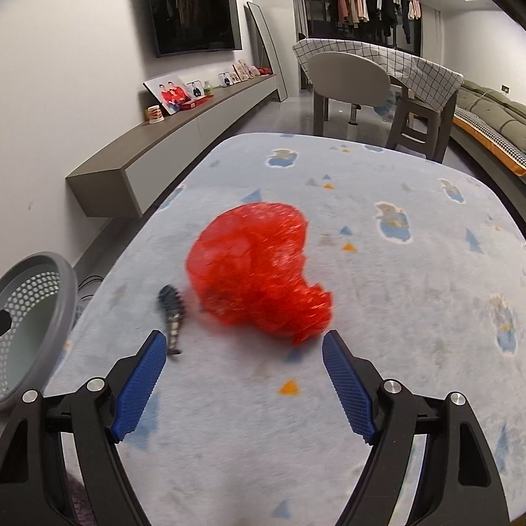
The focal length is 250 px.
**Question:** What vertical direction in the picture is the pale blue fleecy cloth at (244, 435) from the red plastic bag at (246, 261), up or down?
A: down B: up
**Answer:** A

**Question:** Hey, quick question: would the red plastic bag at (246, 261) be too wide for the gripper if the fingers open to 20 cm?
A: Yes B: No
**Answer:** B

